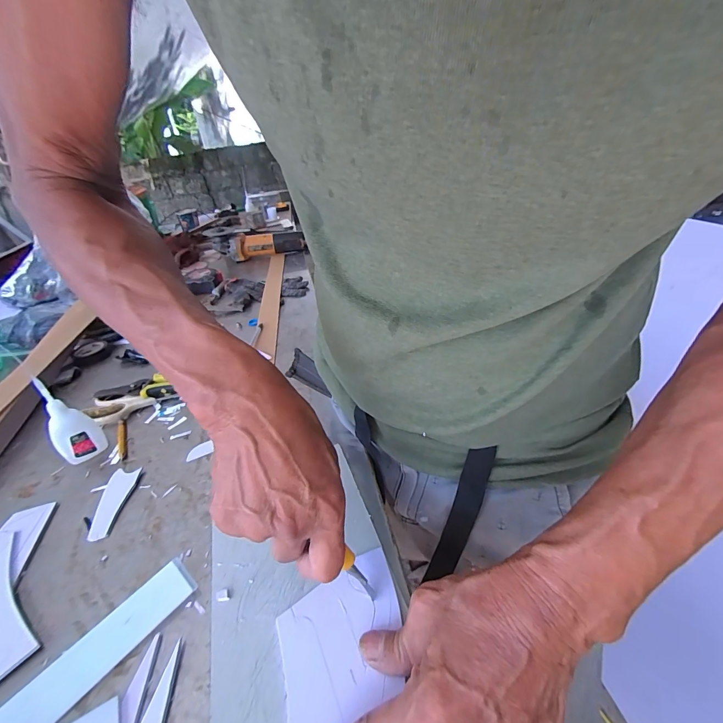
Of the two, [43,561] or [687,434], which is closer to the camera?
[687,434]

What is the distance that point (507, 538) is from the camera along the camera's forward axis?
1.129 feet

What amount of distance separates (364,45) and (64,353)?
71.2 cm

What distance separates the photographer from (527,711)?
6.79 inches

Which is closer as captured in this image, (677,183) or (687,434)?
(677,183)

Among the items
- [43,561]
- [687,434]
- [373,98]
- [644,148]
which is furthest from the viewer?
[43,561]

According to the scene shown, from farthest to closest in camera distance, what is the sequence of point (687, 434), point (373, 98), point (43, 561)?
1. point (43, 561)
2. point (687, 434)
3. point (373, 98)

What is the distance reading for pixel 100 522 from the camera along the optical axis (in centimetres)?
34.7

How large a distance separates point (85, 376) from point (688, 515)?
748mm

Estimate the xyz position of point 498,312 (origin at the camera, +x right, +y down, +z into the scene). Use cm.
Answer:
(7.8, -2.8, 20.6)

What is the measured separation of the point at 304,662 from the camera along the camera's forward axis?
23.9cm

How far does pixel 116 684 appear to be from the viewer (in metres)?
0.243

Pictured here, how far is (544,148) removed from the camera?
5.39 inches

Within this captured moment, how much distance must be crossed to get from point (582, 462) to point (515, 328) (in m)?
0.166

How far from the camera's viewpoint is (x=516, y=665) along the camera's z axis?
0.177 meters

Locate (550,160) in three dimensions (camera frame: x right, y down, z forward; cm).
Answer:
(7.3, -7.8, 14.0)

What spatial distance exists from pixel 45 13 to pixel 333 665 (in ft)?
1.351

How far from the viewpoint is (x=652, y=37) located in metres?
0.111

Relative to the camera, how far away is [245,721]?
0.713 feet

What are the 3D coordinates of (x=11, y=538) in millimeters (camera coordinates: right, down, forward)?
(-333, 168, 343)

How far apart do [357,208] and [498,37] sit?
0.321ft

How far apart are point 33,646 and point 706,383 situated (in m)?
0.481

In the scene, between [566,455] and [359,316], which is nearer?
[359,316]
